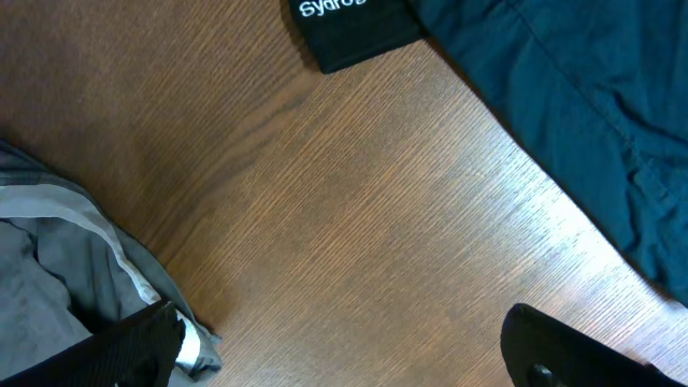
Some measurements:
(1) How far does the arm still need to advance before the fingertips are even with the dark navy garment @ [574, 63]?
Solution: 15.6cm ahead.
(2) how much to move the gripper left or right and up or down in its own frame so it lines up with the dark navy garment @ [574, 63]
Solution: It's 14.3cm to the right and 5.5cm up.
